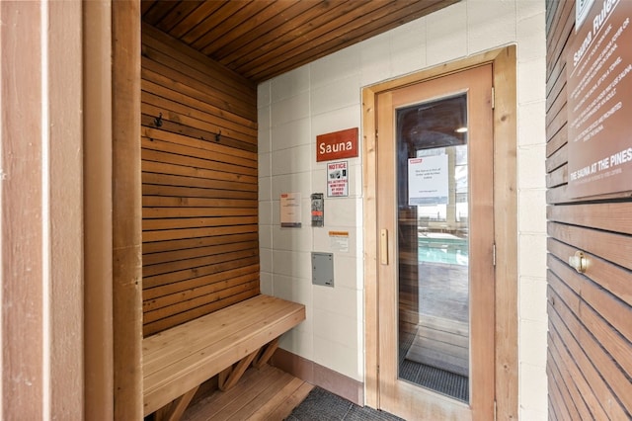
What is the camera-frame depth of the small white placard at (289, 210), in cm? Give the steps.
Opposite edges: (290, 192), (291, 227)
Real size across the view ~ 30.6 cm
Size in pixels = sqrt((291 - 290)**2 + (227 - 192)**2) = 35 px
Focal length ~ 280 px
Distance from the camera = focal length * real size / size in pixels = 280 * 30.6 / 35 = 244.8 cm
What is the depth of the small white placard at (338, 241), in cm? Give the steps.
Opposite edges: (338, 230), (338, 251)
Real size across the view ~ 16.3 cm
Size in pixels = 251 - 230 = 21 px
Distance from the camera = focal length * real size / size in pixels = 280 * 16.3 / 21 = 217.3 cm
